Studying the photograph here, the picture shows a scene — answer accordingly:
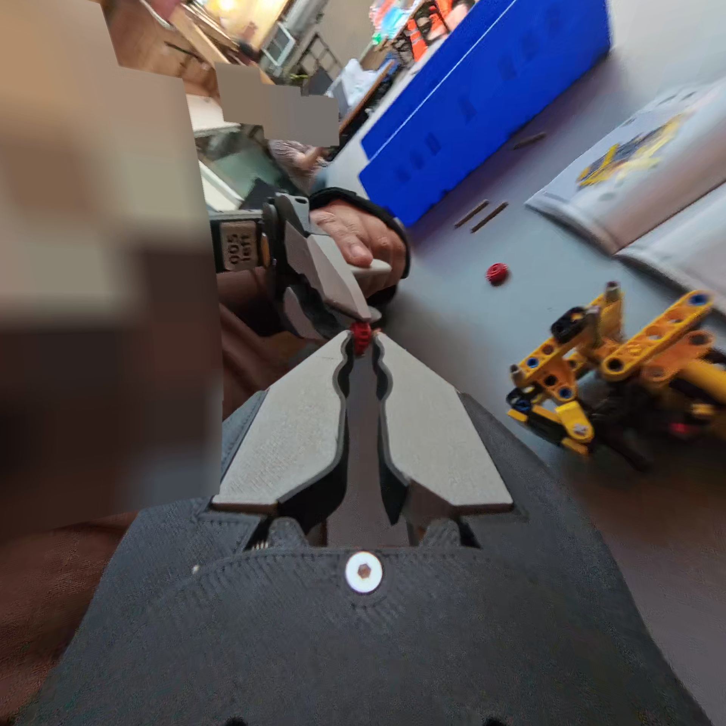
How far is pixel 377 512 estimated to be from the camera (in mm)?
219

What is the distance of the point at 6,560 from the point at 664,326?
0.391m

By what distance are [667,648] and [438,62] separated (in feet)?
2.148

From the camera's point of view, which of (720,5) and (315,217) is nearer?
(315,217)

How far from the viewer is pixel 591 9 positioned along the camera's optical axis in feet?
0.944

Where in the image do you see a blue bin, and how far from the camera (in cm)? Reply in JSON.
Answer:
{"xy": [491, 106], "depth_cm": 34.0}

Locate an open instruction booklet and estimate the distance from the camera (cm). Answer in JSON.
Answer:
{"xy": [648, 204], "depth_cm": 18.2}

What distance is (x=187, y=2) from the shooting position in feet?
12.007

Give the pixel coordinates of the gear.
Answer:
(360,335)

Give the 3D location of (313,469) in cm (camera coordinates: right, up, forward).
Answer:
(-1.2, -2.5, 7.1)

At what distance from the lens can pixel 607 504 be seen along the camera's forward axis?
0.135 m

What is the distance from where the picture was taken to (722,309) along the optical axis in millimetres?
134

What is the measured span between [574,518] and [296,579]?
0.182 feet

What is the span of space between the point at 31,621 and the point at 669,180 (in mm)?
482

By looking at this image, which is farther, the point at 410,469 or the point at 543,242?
the point at 543,242

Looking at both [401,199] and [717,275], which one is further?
[401,199]

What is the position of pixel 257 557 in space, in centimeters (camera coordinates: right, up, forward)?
(-1.8, -3.3, 5.1)

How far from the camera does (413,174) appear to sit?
0.387m

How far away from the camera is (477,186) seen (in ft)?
1.200

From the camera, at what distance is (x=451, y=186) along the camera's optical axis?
405 mm
